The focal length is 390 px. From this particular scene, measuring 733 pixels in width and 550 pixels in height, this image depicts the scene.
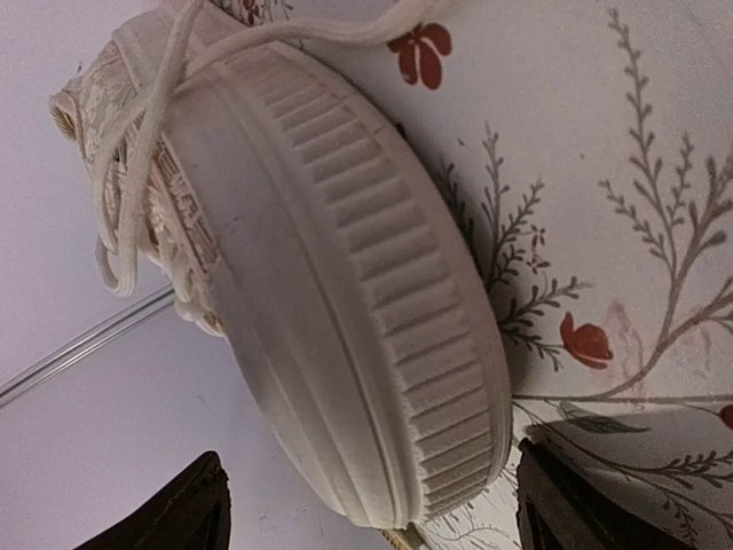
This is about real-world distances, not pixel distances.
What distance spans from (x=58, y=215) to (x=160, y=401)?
1.361ft

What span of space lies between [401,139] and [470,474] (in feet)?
0.228

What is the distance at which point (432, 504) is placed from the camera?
7.5cm

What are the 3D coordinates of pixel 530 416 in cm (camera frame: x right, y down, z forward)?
(4.0, 3.6, 8.7)

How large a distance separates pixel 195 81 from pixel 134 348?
70.8cm

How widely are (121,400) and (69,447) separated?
0.517ft

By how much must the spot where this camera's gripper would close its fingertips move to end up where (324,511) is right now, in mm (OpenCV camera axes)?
(-82, 386, 529)

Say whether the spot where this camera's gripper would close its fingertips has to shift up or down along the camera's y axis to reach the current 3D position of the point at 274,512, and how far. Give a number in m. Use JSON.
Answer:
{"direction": "down", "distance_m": 0.382}

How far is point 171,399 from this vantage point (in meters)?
0.622

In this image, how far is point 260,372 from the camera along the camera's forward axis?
0.065 m

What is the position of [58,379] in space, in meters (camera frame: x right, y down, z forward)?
(-0.596, 0.206, 0.569)

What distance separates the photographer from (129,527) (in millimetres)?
54

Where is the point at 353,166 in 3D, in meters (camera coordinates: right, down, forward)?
(-0.003, -0.018, 0.065)

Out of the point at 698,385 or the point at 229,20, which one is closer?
the point at 698,385

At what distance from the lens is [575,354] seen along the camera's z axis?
0.212ft

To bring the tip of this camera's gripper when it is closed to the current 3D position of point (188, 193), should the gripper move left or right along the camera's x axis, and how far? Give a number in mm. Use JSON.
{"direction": "left", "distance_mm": 35}

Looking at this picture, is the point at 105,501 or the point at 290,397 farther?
the point at 105,501

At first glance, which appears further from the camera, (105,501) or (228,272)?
(105,501)

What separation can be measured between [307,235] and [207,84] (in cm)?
4.5

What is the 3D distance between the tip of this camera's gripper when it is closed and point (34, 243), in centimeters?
45.5

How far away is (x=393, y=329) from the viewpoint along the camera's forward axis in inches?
2.44

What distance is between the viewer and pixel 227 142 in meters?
0.067

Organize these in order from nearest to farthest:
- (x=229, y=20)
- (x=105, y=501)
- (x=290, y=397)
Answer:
1. (x=290, y=397)
2. (x=229, y=20)
3. (x=105, y=501)

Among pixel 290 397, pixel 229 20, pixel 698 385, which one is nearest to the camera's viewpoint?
pixel 698 385

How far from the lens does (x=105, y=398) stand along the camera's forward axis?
588mm

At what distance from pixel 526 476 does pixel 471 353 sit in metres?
0.053

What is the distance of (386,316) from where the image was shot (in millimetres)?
62
